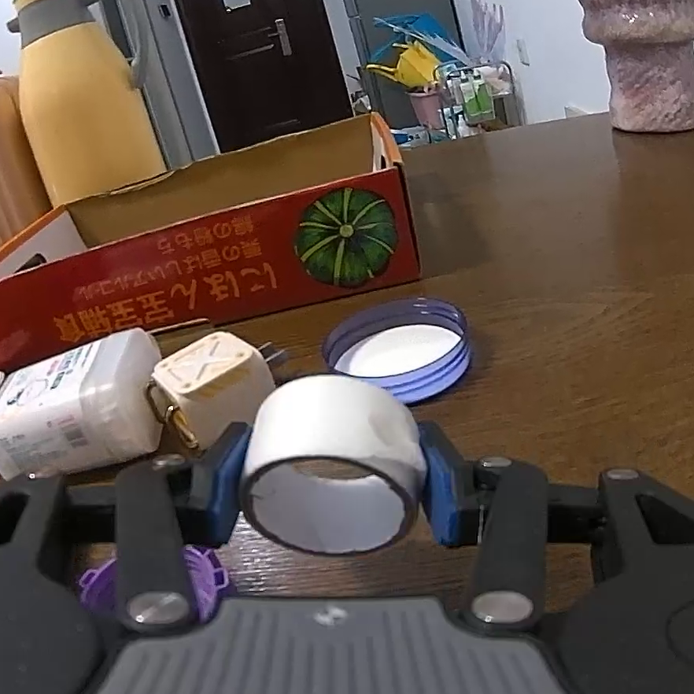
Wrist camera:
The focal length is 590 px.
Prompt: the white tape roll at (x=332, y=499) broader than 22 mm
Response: yes

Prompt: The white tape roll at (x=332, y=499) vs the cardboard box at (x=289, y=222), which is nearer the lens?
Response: white tape roll

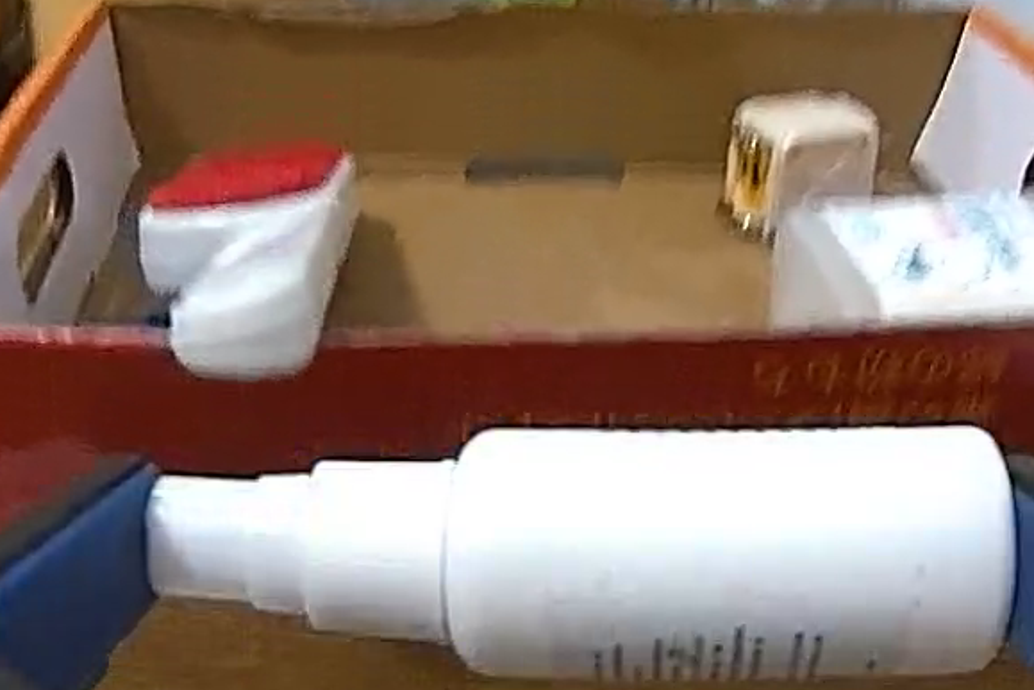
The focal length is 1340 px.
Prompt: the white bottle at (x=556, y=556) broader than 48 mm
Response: no

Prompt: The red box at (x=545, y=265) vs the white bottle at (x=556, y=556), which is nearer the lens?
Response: white bottle

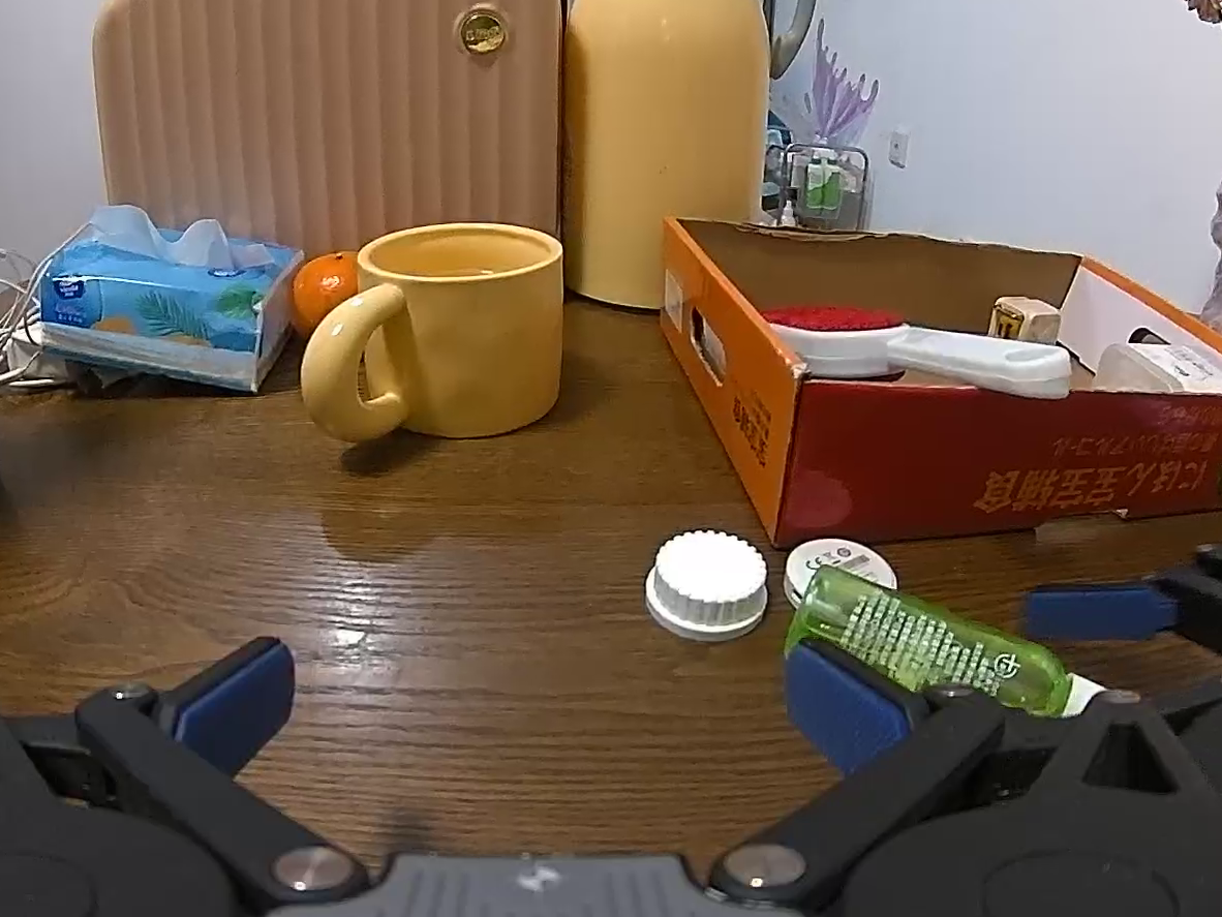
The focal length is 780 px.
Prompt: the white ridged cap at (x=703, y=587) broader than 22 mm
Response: yes

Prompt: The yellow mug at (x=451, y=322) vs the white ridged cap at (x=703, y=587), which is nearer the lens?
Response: white ridged cap

